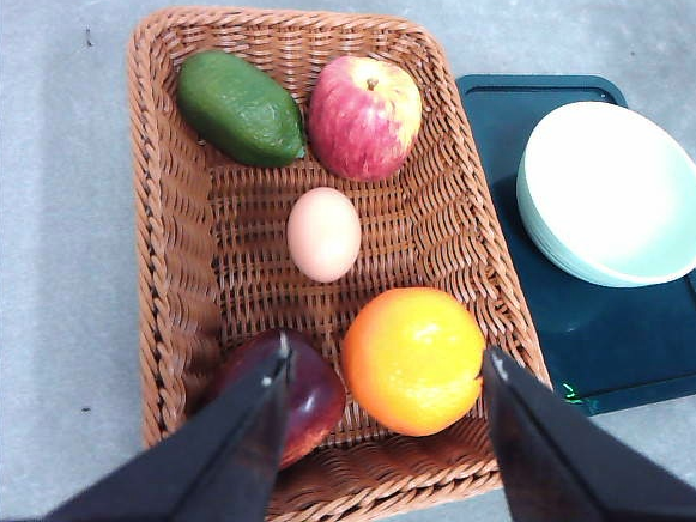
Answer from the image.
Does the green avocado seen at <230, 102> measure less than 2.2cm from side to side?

no

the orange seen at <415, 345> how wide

~7.5cm

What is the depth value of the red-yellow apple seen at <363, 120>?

~31.4cm

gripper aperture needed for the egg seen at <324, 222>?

~4.2cm

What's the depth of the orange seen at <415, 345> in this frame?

~27.2cm

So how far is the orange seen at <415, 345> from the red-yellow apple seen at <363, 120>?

~13.2cm

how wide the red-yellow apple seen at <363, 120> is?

~6.7cm

